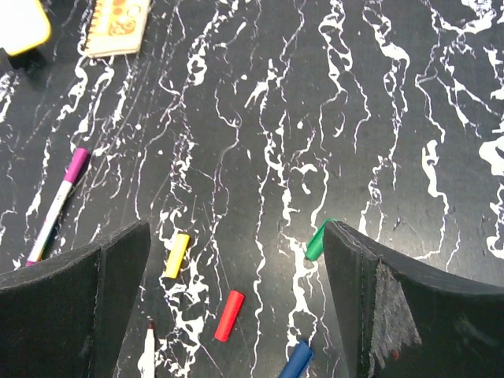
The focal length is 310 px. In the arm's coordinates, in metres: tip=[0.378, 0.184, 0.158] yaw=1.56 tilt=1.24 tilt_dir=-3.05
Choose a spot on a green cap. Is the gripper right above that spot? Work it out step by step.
Green cap: at (316, 248)
Spot straight below the gripper: (283, 261)
Error right in the image ≈ 0.030 m
Error up in the image ≈ 0.008 m
Image right, in the arm's axes = (cos(yaw), sin(yaw)) = (cos(1.56), sin(1.56)) = (0.011, 1.000)
Image up, in the arm's axes = (-sin(yaw), cos(yaw)) = (-1.000, 0.011)
Move = error right × image right + error up × image up = 0.030 × (0.011, 1.000) + 0.008 × (-1.000, 0.011) = (-0.008, 0.030) m
New position = tip + move = (0.378, 0.184) + (-0.008, 0.030) = (0.370, 0.214) m
Distance to move = √((-0.008)² + 0.030²) = 0.031 m
Lined up (within 0.02 m)? 0.031 ≥ 0.02, so no
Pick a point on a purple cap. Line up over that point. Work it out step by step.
Purple cap: at (81, 153)
Spot straight below the gripper: (283, 261)
Error right in the image ≈ -0.229 m
Error up in the image ≈ 0.129 m
Image right, in the arm's axes = (cos(yaw), sin(yaw)) = (cos(1.56), sin(1.56)) = (0.011, 1.000)
Image up, in the arm's axes = (-sin(yaw), cos(yaw)) = (-1.000, 0.011)
Move = error right × image right + error up × image up = -0.229 × (0.011, 1.000) + 0.129 × (-1.000, 0.011) = (-0.132, -0.228) m
New position = tip + move = (0.378, 0.184) + (-0.132, -0.228) = (0.246, -0.044) m
Distance to move = √((-0.132)² + (-0.228)²) = 0.263 m
Lined up to begin with (within 0.02 m)? 0.263 ≥ 0.02, so no
